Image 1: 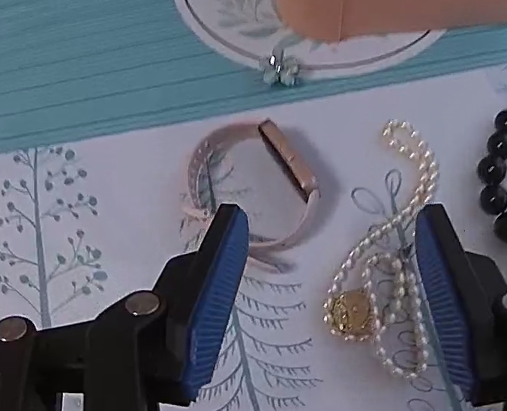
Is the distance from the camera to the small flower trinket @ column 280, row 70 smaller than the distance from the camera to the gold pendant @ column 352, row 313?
No.
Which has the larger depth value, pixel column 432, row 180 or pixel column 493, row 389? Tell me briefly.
Pixel column 432, row 180 is farther.
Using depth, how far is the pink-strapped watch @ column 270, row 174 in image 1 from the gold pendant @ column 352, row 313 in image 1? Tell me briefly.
Somewhere around 8.0 cm.
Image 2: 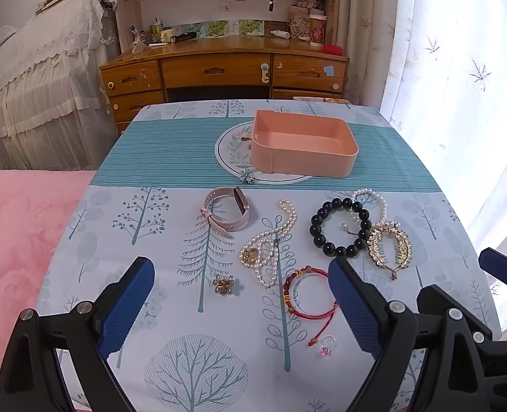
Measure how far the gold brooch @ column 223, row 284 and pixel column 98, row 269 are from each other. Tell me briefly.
My estimate is 16.8 cm.
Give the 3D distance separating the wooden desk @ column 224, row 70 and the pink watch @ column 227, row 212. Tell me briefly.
My estimate is 82.6 cm.
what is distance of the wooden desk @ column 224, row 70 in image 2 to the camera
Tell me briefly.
About 88.3 cm from the camera.
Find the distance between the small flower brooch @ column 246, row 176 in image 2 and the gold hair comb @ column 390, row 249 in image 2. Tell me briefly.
My estimate is 23.5 cm.
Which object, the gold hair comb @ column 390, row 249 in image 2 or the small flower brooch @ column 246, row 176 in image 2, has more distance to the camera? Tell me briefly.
That would be the small flower brooch.
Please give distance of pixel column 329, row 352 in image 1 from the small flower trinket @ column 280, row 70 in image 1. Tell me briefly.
15.0 cm
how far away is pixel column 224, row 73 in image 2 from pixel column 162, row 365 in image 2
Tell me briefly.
102.8 cm
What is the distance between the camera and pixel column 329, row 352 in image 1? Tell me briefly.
The depth is 20.4 cm.
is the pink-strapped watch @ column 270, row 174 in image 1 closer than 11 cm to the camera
No.
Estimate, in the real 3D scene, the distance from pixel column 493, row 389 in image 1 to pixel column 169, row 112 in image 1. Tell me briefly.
Straight line: 22.1 cm.
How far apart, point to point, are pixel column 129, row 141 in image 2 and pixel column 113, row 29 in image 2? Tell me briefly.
I get 107.5 cm.
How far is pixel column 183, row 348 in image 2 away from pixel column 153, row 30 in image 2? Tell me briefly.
roughly 158.9 cm
